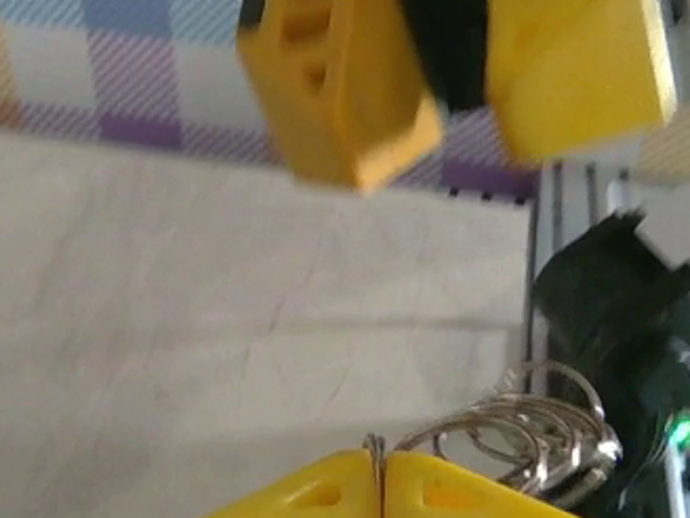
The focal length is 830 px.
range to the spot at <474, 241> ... 665 mm.
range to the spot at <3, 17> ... 793 mm.
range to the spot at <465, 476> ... 85 mm.
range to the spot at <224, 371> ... 554 mm.
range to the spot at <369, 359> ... 564 mm.
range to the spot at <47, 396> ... 536 mm.
